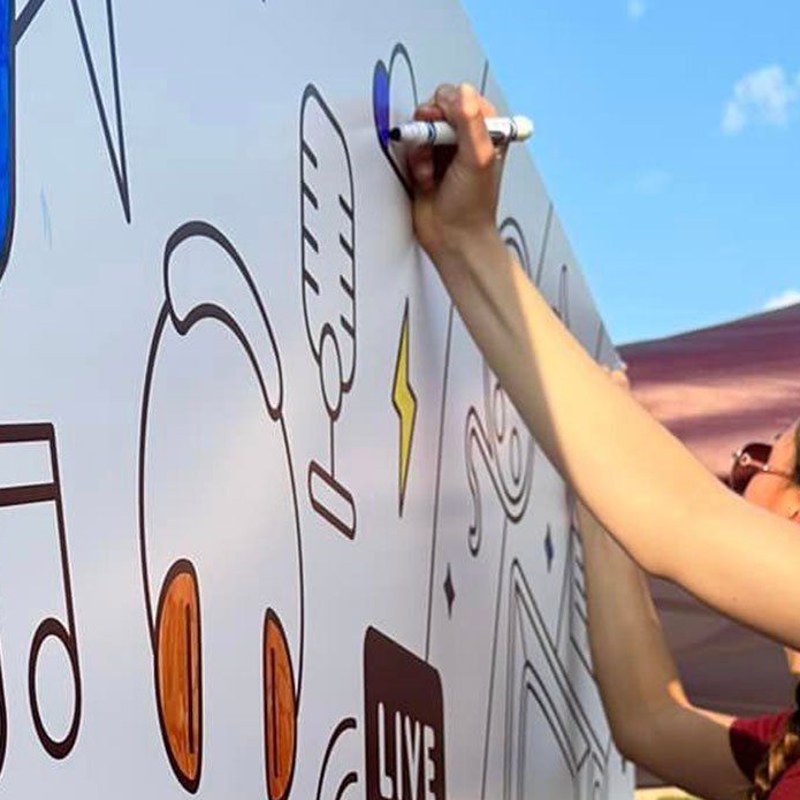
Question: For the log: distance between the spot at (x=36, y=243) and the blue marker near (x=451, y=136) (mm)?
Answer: 720 mm

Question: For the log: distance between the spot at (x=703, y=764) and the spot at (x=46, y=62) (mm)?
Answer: 1491 mm

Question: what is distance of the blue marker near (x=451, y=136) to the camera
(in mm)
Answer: 2039 mm

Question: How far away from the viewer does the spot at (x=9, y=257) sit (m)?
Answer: 1.354 m

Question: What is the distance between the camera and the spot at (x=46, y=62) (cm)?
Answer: 139.3 cm

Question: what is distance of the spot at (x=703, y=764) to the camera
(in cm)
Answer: 273.2 cm

